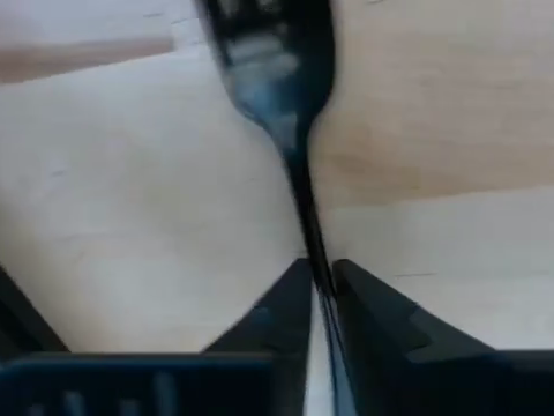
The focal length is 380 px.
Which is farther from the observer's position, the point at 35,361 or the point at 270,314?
the point at 270,314

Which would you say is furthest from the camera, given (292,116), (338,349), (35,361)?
(338,349)

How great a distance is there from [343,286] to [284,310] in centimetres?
2.4

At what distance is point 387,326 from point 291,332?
18 millimetres

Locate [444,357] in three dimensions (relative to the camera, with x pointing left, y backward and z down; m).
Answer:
(-0.024, -0.053, 0.022)

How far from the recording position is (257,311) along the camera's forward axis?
0.233ft

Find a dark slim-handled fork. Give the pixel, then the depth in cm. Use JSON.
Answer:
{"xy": [272, 80], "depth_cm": 8.1}

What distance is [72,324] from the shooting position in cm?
12.3

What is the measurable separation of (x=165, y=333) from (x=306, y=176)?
68 millimetres

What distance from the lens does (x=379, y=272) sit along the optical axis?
0.10 m

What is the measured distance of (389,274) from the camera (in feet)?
0.31

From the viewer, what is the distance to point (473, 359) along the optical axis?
41 mm

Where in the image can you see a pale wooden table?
(500, 150)

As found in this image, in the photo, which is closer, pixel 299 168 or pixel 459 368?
pixel 459 368

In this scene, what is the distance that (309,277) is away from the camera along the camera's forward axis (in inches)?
3.52

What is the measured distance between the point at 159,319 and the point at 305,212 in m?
0.06

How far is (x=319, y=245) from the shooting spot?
9.9cm

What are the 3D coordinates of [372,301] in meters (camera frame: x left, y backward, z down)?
(-0.020, -0.077, 0.019)

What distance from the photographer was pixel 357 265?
0.10 meters
